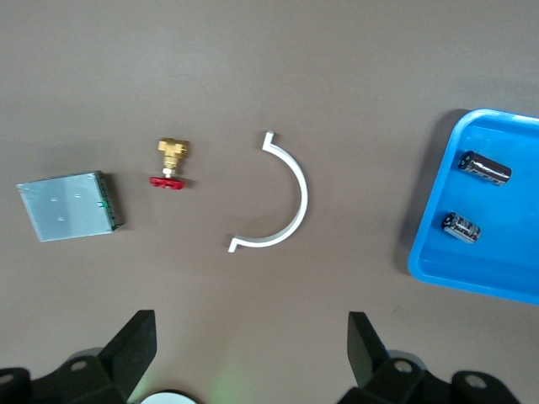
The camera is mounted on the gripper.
Query: what sideways move puts the gripper in line with the white curved clamp located at x=248, y=241? Give it in cm. Number only. Positive means left.
Result: 2.8
